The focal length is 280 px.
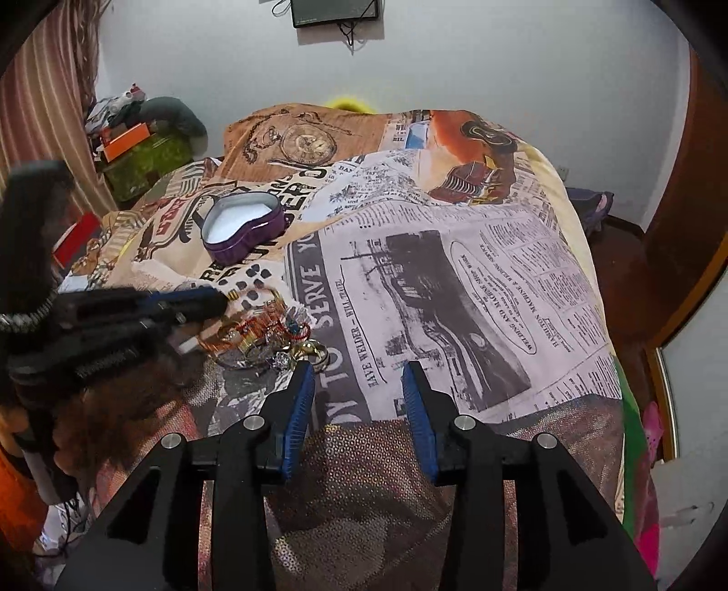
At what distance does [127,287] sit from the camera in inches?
6.09

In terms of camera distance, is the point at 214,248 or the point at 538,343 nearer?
the point at 538,343

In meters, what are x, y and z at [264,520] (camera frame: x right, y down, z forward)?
(-0.020, 0.049, 0.045)

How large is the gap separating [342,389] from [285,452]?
0.246ft

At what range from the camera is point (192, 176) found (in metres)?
0.889

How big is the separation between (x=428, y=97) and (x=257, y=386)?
4.751 feet

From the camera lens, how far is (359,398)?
134 mm

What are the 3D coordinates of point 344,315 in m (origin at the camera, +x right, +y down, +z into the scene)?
(-0.007, 0.010, 0.186)

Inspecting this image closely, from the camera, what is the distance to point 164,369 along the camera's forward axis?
0.153 metres

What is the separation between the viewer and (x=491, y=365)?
6.30 inches

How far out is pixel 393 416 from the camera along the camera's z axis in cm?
12.5

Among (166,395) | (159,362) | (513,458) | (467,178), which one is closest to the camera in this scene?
(513,458)

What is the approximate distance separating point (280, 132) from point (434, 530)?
0.702 m

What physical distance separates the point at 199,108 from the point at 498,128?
1.620m

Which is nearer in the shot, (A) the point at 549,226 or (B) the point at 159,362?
(B) the point at 159,362

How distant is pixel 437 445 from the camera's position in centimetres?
6.9

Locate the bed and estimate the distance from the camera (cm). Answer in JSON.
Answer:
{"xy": [455, 282], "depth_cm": 22.6}

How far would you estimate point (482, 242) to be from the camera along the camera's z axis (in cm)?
26.3
